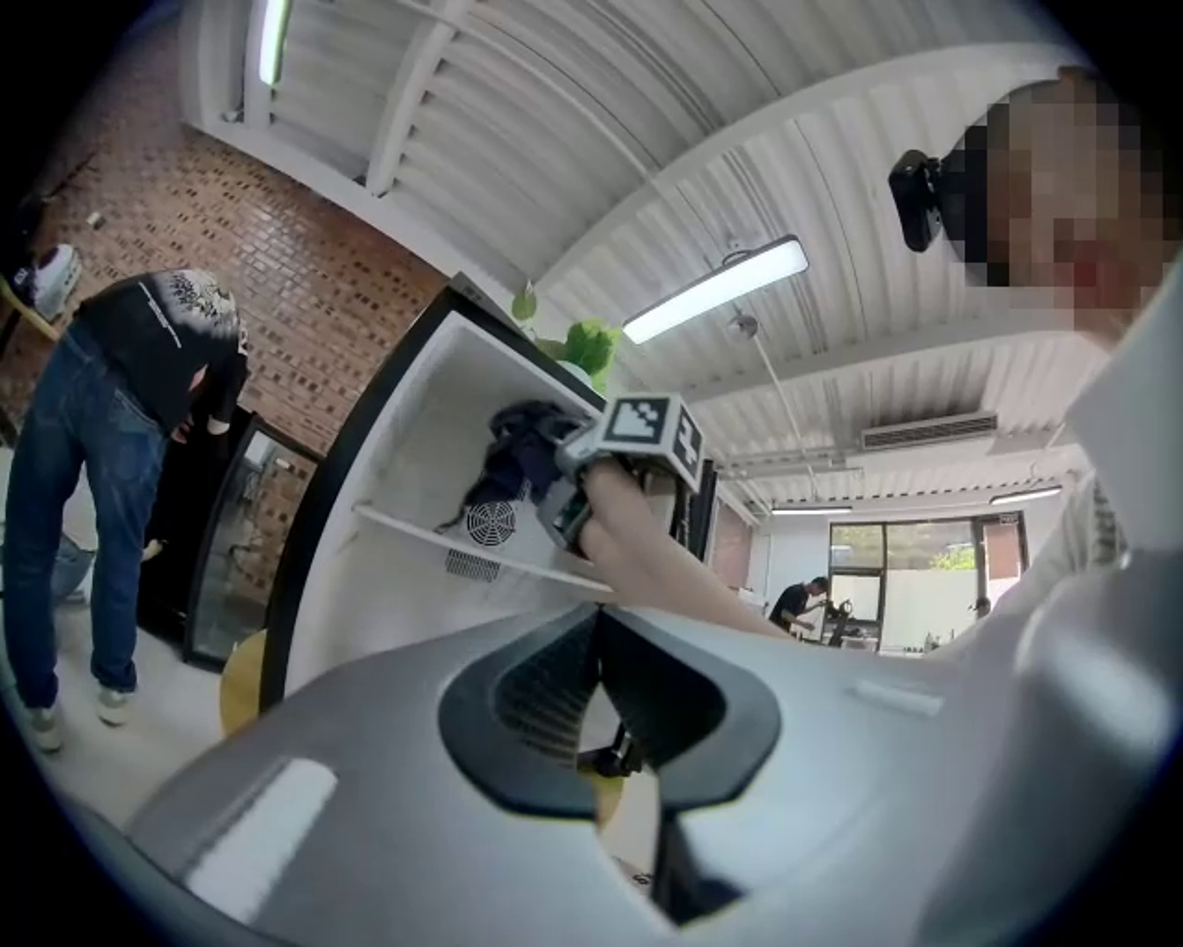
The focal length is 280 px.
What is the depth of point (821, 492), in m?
3.487
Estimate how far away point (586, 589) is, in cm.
44.4
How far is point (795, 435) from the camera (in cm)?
274.6
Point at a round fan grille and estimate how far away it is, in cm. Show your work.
Location: (490, 524)
Edges: (466, 528), (514, 520)
Size in the image = sqrt((514 - 466)**2 + (528 - 520)**2) = 49 px
Actual size ~ 7.7 cm
Depth = focal length * actual size / size in the image = 280 * 7.7 / 49 = 44.0 cm
